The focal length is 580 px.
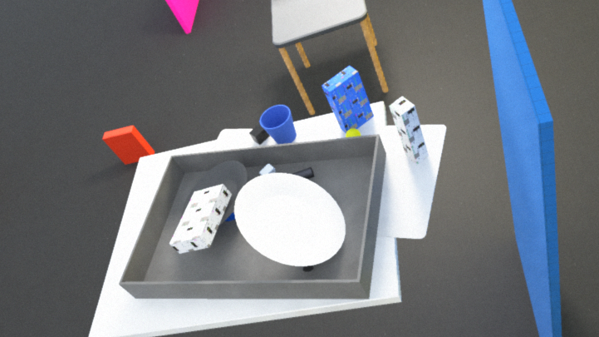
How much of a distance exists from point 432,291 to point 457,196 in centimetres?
42.3

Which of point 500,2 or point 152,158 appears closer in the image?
point 500,2

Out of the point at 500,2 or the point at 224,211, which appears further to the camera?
the point at 224,211

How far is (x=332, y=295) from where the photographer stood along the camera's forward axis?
4.032ft

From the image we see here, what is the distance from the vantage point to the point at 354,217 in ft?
4.447

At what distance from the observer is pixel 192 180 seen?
5.369 ft

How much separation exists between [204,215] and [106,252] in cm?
159.1

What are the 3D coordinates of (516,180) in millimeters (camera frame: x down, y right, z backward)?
(29, 545, -1434)

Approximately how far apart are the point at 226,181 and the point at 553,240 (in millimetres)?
822

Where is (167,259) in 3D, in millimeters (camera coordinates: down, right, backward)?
(231, -337, -1482)

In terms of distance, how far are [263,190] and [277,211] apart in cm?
6.2

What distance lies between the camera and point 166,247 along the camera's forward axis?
1.509 m

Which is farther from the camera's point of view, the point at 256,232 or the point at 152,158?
the point at 152,158

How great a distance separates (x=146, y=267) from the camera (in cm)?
147.9

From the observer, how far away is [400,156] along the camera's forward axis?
4.686 ft

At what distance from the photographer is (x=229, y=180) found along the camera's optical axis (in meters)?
1.507

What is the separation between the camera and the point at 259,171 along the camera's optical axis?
156.5cm
